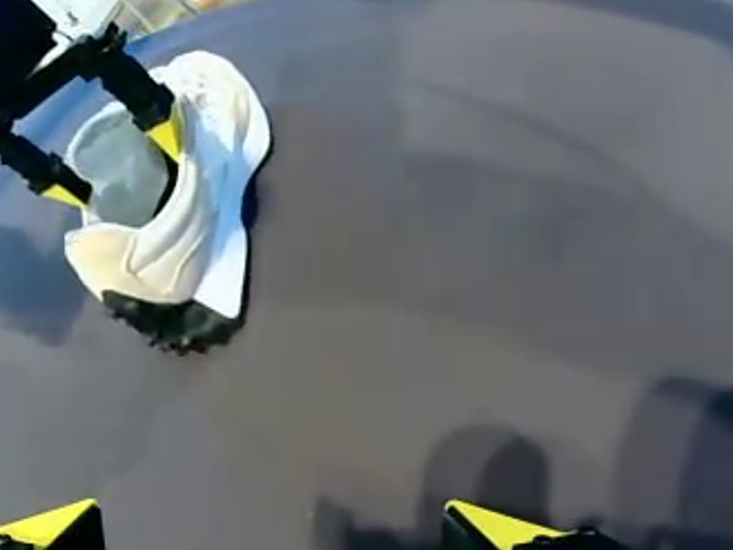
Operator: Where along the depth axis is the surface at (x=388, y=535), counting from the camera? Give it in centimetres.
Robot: 23.7 cm.
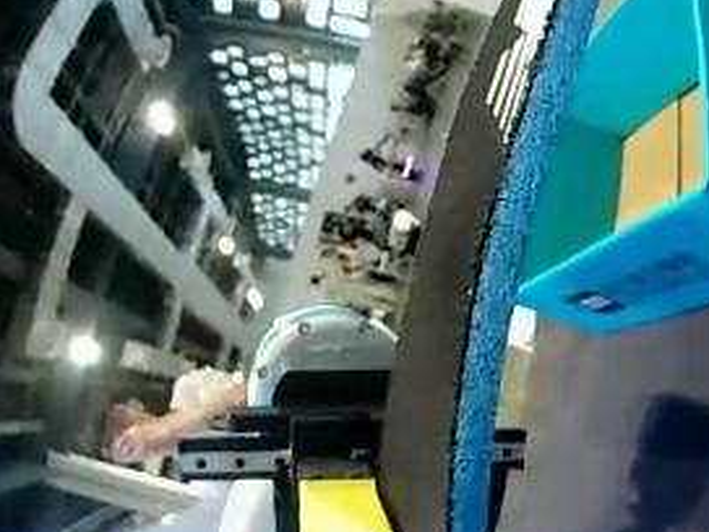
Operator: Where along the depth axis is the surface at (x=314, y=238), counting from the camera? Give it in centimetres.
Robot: 771.2 cm.
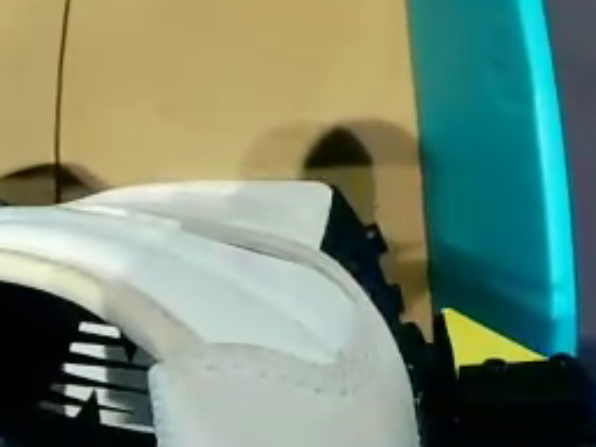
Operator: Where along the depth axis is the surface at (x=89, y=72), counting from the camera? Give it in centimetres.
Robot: 25.7 cm.
